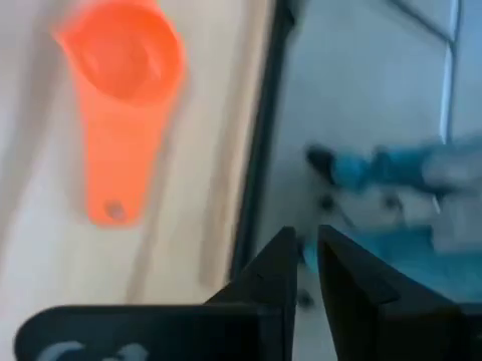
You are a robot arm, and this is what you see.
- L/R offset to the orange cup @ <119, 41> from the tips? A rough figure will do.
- left 103 mm
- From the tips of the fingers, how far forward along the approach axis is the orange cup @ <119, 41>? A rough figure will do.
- 111 mm
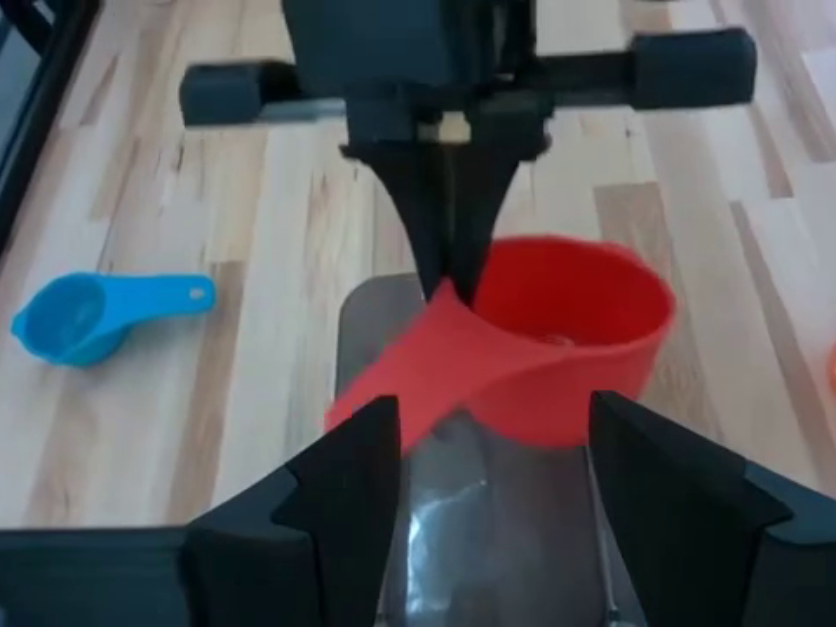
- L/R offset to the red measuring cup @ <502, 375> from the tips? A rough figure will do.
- right 8 mm
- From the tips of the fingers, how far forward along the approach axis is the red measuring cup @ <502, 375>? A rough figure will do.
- 58 mm
